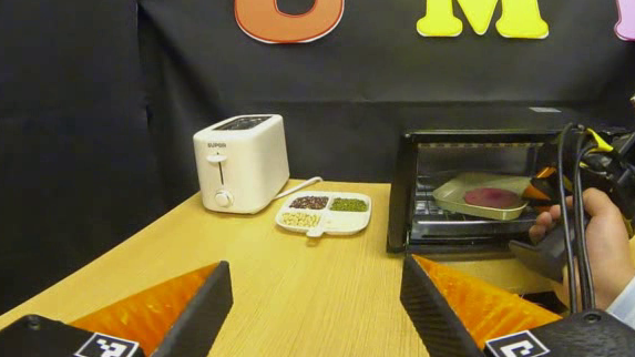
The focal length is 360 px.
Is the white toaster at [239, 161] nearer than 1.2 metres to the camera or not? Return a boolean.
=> true
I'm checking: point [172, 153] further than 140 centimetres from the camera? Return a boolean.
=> false
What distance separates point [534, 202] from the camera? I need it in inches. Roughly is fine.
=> 16 inches
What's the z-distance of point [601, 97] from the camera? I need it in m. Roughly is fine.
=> 0.72 metres
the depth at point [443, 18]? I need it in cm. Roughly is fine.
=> 74 centimetres
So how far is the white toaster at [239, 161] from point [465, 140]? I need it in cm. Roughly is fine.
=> 37 centimetres
